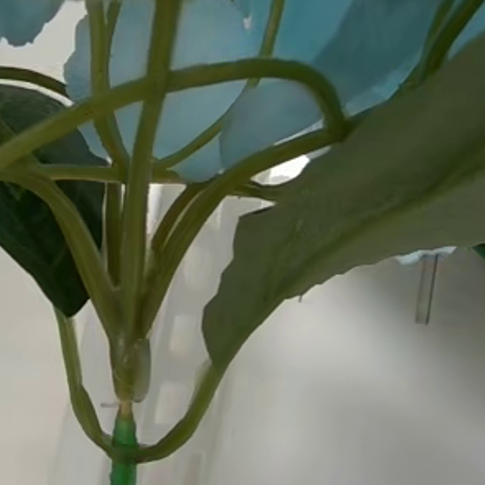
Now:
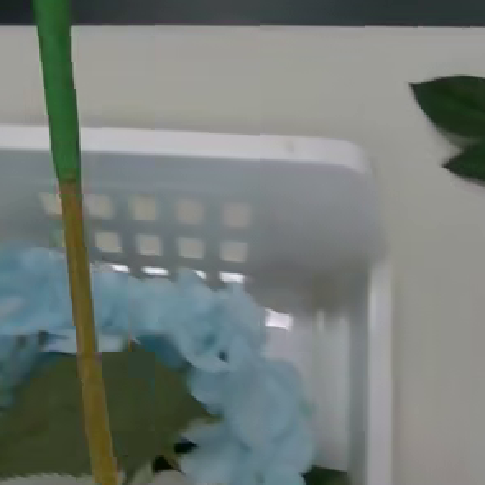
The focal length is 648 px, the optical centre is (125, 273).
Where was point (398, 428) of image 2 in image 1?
out of view
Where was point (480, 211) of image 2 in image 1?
out of view
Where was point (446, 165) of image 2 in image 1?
out of view
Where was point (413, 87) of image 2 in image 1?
out of view
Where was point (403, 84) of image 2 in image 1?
out of view
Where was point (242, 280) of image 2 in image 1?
out of view
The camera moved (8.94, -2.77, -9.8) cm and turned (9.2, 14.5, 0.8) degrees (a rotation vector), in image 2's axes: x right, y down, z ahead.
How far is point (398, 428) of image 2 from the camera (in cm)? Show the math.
Match in image 1: out of view, so can't triangulate
Depth by eye ≈ 36.2 cm
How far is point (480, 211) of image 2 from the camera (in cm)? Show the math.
Match in image 1: out of view, so can't triangulate
Depth by eye ≈ 40.2 cm
